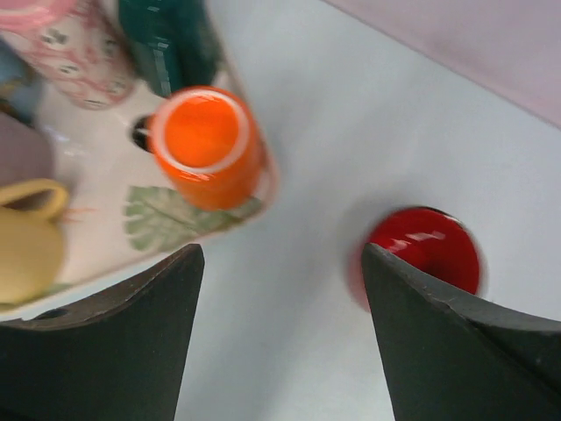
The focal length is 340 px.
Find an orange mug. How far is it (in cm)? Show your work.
Location: (203, 142)
Endpoints: (171, 180), (249, 111)
Size in pixels = √((249 − 171)² + (180 − 111)²) = 104 px
Real size ≈ 8.0 cm
Distance = focal length × real size ÷ size in pixels = 340 × 8.0 ÷ 104 = 26.2 cm
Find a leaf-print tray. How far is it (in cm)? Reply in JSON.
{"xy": [125, 219], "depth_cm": 33.0}
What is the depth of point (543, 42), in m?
0.292
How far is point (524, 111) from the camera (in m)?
0.361
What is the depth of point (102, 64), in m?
0.308
